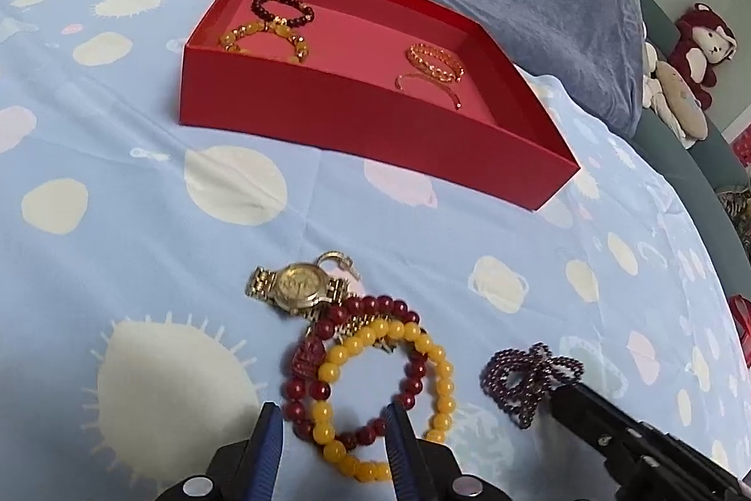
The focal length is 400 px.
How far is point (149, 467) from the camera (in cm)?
11.3
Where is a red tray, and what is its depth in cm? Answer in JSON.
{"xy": [500, 145], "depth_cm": 19.7}
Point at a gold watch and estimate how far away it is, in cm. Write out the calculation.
Pixel: (301, 287)
Edges: (297, 262), (309, 318)
Apparent span = sqrt((309 - 297)^2 + (318 - 262)^2) = 57 px
Real span: about 2.3 cm
Distance from the camera = focal length * real span / apparent span = 400 * 2.3 / 57 = 16.1 cm
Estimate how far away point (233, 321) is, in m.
0.146
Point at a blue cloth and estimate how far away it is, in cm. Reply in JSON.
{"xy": [41, 333], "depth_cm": 11.7}
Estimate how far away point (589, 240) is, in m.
0.266
